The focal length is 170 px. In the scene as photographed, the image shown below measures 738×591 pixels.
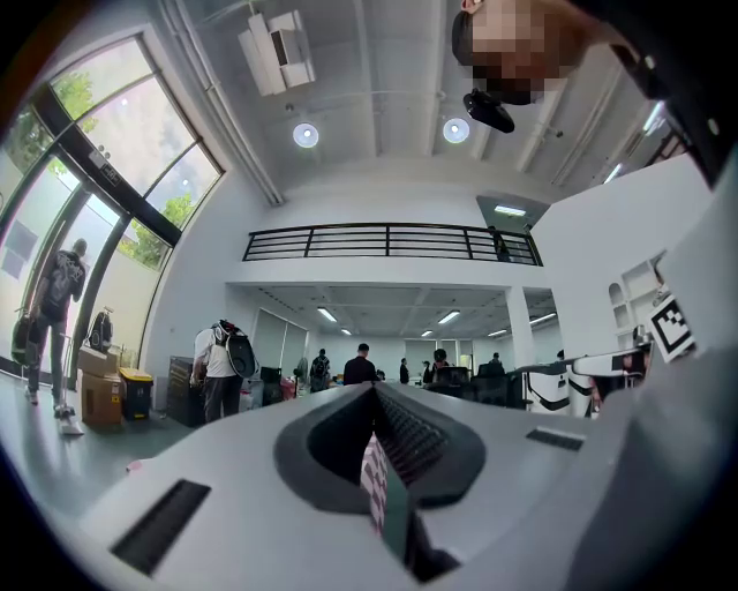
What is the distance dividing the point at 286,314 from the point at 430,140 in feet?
21.24

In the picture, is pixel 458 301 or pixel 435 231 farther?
pixel 458 301

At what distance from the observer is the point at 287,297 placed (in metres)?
4.34

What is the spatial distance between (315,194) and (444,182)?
3.13 meters

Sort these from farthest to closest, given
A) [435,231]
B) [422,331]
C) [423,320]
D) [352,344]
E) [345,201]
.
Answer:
1. [352,344]
2. [422,331]
3. [423,320]
4. [345,201]
5. [435,231]

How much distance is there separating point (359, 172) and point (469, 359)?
792.9 centimetres

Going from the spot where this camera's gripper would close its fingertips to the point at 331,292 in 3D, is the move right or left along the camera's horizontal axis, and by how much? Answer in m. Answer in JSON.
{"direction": "left", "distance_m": 0.805}

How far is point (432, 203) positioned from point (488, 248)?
1534 mm

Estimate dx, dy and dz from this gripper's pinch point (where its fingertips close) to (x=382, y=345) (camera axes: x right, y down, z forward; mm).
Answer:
(545, 2059, 7213)

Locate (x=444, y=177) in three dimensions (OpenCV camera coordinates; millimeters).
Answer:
(1819, -2907, 3532)

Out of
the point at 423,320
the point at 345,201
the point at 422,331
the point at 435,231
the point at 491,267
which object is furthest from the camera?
the point at 422,331

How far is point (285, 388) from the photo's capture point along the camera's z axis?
414.3 centimetres

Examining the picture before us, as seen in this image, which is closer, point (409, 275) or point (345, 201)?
point (409, 275)

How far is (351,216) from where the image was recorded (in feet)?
11.57

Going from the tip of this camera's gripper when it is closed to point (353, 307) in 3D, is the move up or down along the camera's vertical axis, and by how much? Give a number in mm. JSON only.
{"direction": "down", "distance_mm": 233}

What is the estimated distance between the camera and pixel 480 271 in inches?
99.73

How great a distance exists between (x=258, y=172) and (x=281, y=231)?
1569 mm

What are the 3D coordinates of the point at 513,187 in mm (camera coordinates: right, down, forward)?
(3774, -2866, 3313)

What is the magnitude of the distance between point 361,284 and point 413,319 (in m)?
2.87

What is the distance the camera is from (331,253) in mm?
3198

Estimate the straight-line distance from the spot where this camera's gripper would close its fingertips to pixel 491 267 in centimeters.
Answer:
322.3

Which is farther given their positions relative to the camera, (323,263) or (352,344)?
(352,344)

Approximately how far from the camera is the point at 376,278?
2652 mm

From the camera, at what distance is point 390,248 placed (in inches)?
117.73

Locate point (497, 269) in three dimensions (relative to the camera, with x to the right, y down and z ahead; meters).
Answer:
(2.152, -0.461, 2.518)

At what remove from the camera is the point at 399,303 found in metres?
4.15

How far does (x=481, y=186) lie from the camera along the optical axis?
132.55 inches
